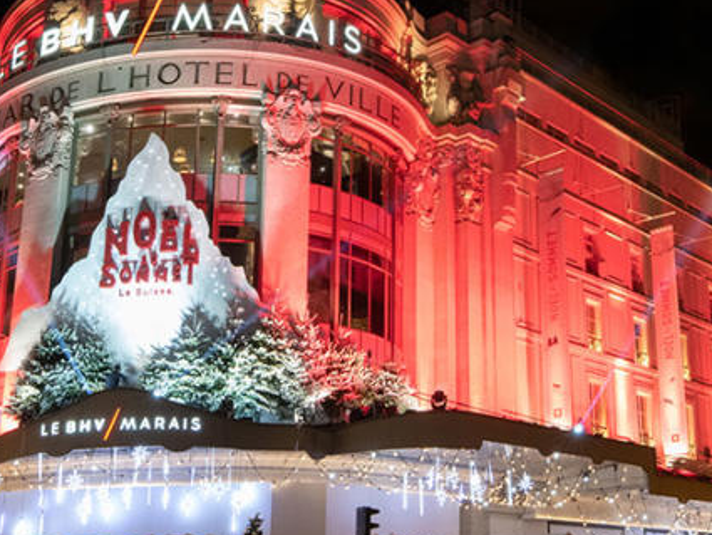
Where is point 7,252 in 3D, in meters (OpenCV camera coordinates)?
(-11.43, -0.47, 37.24)

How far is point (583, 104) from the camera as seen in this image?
4899cm

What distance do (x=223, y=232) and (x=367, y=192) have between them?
565cm

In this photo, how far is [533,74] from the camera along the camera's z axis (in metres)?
46.1

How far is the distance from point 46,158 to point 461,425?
1525 cm

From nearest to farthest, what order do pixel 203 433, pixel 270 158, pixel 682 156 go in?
pixel 203 433
pixel 270 158
pixel 682 156

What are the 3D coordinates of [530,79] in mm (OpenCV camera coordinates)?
(6697, -7302, 45510)

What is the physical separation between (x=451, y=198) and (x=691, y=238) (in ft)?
62.3

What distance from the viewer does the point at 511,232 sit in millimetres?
42271

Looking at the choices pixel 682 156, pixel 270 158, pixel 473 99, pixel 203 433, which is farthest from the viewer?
pixel 682 156

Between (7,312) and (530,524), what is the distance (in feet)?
57.9

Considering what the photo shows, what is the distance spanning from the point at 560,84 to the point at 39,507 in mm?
27117

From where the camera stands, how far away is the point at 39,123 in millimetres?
35732

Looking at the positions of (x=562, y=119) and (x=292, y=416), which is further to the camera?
(x=562, y=119)

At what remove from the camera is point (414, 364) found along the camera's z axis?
127ft

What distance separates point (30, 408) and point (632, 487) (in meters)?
18.4

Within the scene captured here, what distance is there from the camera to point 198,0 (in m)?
36.4

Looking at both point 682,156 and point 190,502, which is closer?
point 190,502

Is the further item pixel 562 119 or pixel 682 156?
pixel 682 156

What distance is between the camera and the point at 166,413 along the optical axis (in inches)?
1156

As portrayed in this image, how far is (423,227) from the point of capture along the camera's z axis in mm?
40048

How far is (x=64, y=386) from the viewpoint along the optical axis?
105 feet

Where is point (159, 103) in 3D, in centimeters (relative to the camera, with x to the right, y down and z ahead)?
(-605, -508, 3527)
